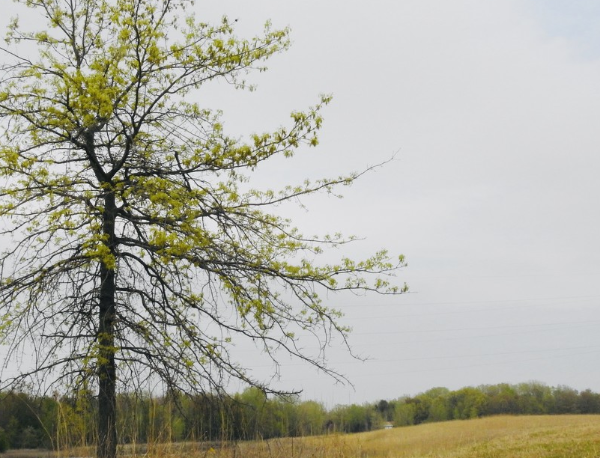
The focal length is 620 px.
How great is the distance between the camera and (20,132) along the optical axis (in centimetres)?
1016

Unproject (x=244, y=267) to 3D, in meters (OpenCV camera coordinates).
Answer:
(-0.89, 0.61, 9.86)

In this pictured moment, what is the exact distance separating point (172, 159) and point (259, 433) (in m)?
4.84

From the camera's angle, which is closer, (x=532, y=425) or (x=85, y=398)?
(x=85, y=398)

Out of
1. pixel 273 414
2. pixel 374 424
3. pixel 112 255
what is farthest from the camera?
pixel 374 424

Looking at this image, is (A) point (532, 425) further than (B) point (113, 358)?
Yes

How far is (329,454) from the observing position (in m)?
10.3

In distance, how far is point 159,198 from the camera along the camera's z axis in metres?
9.24

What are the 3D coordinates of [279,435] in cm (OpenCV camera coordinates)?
(-37, 362, 1091)

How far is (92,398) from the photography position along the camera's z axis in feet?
31.1

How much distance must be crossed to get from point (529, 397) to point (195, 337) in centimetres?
5212

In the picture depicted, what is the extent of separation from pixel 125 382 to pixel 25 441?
9.43 ft

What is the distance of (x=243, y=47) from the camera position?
10.3 meters

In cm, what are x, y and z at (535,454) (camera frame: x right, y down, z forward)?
(416, 399, 1114)

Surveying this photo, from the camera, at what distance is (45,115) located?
9722 millimetres

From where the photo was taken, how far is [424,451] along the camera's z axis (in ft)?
54.1

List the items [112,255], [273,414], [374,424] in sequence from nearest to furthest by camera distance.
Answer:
[112,255] → [273,414] → [374,424]

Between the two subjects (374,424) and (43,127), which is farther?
(374,424)

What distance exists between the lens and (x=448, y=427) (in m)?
37.4

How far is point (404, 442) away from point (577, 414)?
2577cm

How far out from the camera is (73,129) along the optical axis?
9594mm

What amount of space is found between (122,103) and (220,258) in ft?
9.99

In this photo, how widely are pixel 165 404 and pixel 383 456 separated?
5722 mm
